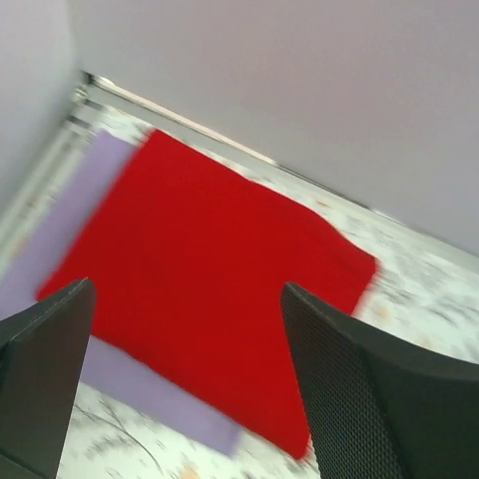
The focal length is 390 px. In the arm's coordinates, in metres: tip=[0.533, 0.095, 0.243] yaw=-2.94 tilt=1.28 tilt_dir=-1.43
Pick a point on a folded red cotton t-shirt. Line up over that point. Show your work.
Folded red cotton t-shirt: pixel (206, 270)
Spot straight below the gripper: (141, 353)
Error right in the picture ≈ 0.055 m
Error up in the picture ≈ 0.074 m
Picture right, in the arm's axes = (cos(yaw), sin(yaw)) = (cos(-2.94), sin(-2.94)) = (-0.980, -0.200)
Picture up, in the arm's axes = (-sin(yaw), cos(yaw)) = (0.200, -0.980)
Move = error right × picture right + error up × picture up = 0.055 × (-0.980, -0.200) + 0.074 × (0.200, -0.980) = (-0.039, -0.084) m
New position = tip + move = (0.533, 0.095) + (-0.039, -0.084) = (0.494, 0.011) m
Distance to move = √((-0.039)² + (-0.084)²) = 0.093 m
Lined up to begin with (within 0.02 m)? 0.093 ≥ 0.02, so no
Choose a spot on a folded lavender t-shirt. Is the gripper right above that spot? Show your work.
Folded lavender t-shirt: pixel (71, 205)
Spot straight below the gripper: (141, 353)
Error right in the picture ≈ -0.073 m
Error up in the picture ≈ 0.132 m
Picture right, in the arm's axes = (cos(yaw), sin(yaw)) = (cos(-2.94), sin(-2.94)) = (-0.980, -0.200)
Picture up, in the arm's axes = (-sin(yaw), cos(yaw)) = (0.200, -0.980)
Move = error right × picture right + error up × picture up = -0.073 × (-0.980, -0.200) + 0.132 × (0.200, -0.980) = (0.098, -0.115) m
New position = tip + move = (0.533, 0.095) + (0.098, -0.115) = (0.631, -0.020) m
Distance to move = √(0.098² + (-0.115)²) = 0.151 m
Lined up (within 0.02 m)? 0.151 ≥ 0.02, so no
